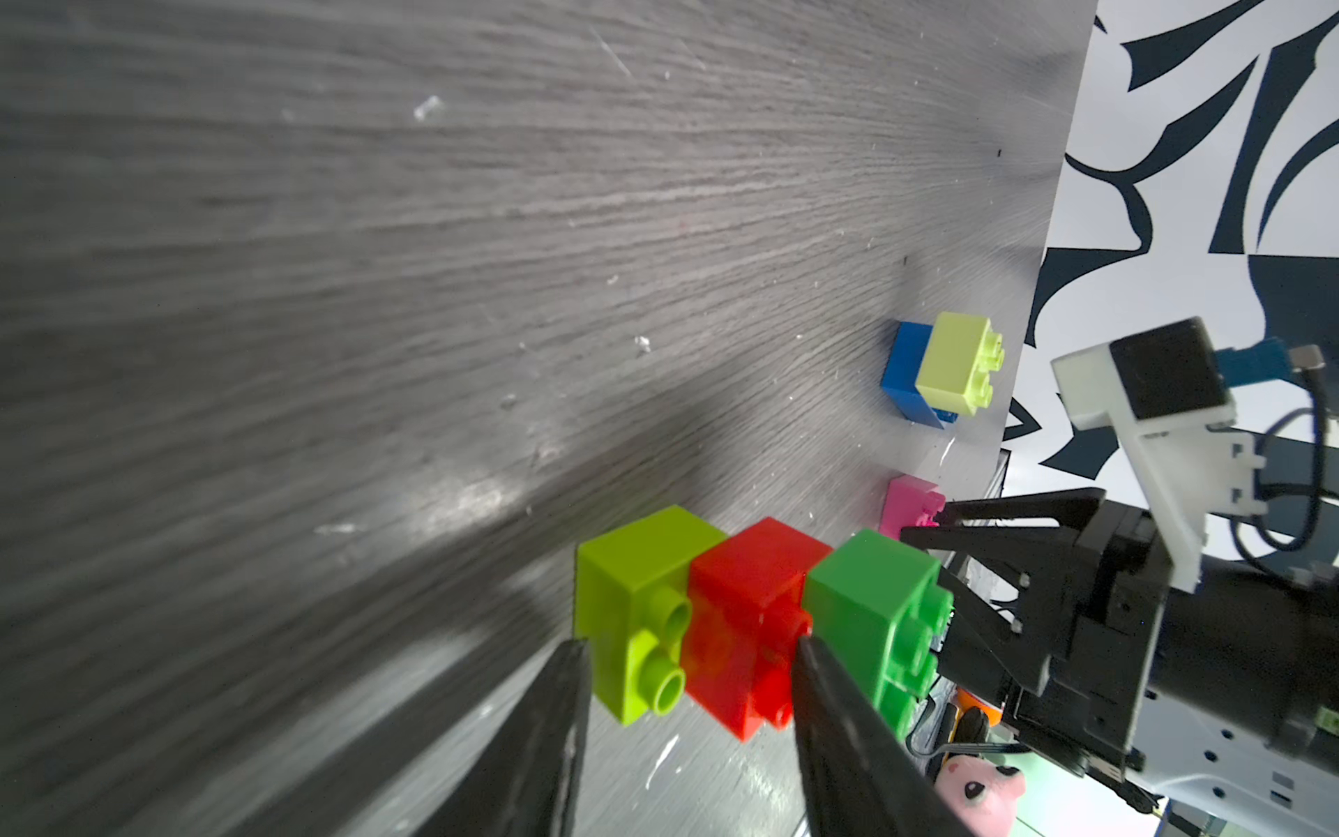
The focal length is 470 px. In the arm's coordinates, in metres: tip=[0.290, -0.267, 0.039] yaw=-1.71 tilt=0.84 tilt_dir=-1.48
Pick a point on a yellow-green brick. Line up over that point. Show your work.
Yellow-green brick: pixel (639, 580)
Where the gripper would land: (681, 666)
Offset right in the picture: about -0.006 m
Offset up in the picture: about 0.020 m
Picture right, in the arm's axes = (cos(yaw), sin(yaw)) = (cos(-1.71), sin(-1.71)) = (-0.139, -0.990)
Picture up, in the arm's axes = (-sin(yaw), cos(yaw)) = (0.990, -0.139)
Move = offset right * picture right + offset up * picture up = -0.006 * (-0.139, -0.990) + 0.020 * (0.990, -0.139) = (0.021, 0.003) m
Target = tip + move = (0.290, -0.267) + (0.021, 0.003) = (0.311, -0.264) m
Distance to move = sqrt(0.021^2 + 0.003^2) = 0.021 m
Lined up before the move (within 0.02 m)? 0.021 >= 0.02, so no
